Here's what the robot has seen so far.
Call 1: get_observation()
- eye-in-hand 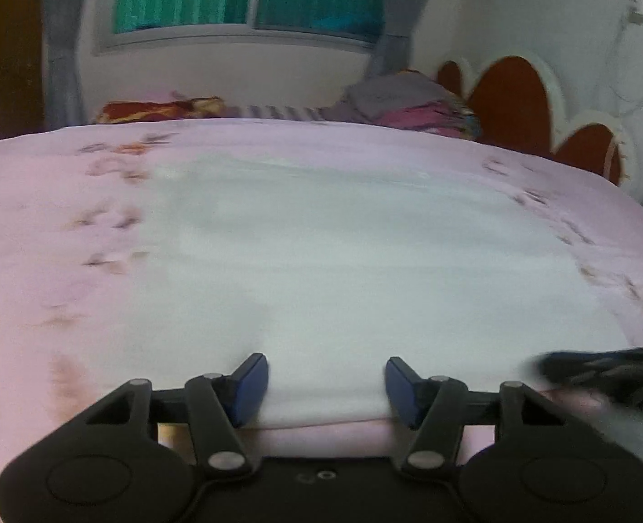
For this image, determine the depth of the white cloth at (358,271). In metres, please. about 0.220 m
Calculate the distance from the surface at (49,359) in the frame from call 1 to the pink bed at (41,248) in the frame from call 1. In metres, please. about 0.112 m
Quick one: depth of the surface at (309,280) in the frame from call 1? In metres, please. about 0.205 m
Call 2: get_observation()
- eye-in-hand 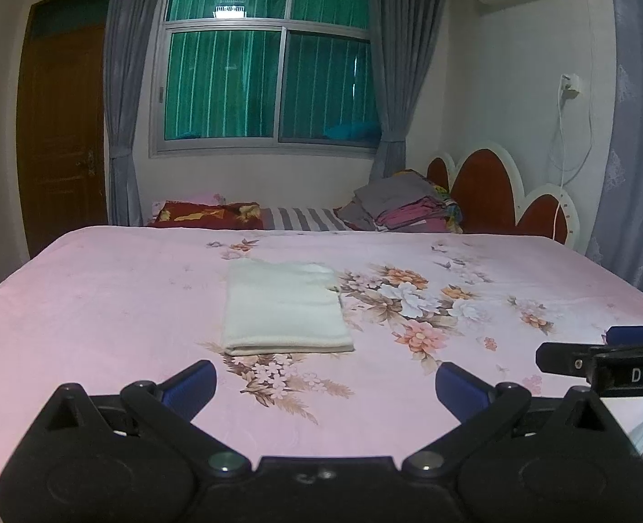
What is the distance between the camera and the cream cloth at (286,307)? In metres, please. about 0.497 m
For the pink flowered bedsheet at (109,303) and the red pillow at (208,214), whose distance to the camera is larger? the red pillow
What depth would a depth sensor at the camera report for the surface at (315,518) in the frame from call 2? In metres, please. about 0.042 m
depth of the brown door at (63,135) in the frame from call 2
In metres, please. about 1.698 m
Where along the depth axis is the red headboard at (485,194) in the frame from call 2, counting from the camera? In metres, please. about 1.688 m
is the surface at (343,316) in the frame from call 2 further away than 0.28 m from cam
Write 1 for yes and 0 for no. 1
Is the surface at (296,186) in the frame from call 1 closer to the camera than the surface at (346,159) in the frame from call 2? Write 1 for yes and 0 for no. 1
